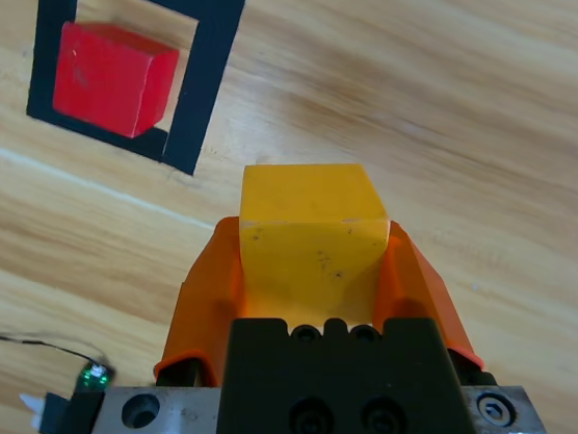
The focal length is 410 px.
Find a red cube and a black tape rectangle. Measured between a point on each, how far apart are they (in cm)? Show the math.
Red cube: pixel (112, 78), depth: about 18.2 cm
Black tape rectangle: pixel (205, 74), depth: about 21.7 cm
Gap in the image plane: about 3.7 cm
Depth gap = 21.7 - 18.2 = 3.5 cm
Total distance = sqrt(gap in the image plane^2 + depth gap^2) = sqrt(3.7^2 + 3.5^2) = 5.1 cm
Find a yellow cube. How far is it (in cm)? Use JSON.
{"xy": [313, 230], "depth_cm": 11.4}
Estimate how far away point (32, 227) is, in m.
0.265
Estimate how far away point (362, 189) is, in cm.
12.5
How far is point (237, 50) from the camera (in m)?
0.211
